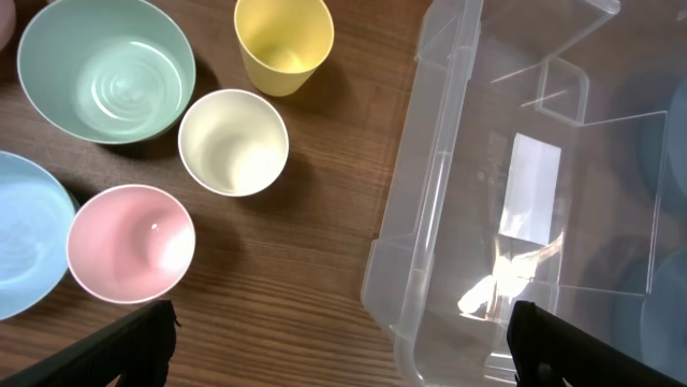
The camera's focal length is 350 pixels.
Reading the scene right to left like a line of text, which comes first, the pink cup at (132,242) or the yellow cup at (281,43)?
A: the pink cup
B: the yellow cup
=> B
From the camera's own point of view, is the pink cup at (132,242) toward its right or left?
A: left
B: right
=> A
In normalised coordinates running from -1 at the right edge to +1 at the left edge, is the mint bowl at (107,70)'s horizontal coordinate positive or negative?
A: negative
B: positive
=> B
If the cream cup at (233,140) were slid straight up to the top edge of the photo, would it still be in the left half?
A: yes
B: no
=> A
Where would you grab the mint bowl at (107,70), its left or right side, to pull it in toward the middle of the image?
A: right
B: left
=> A
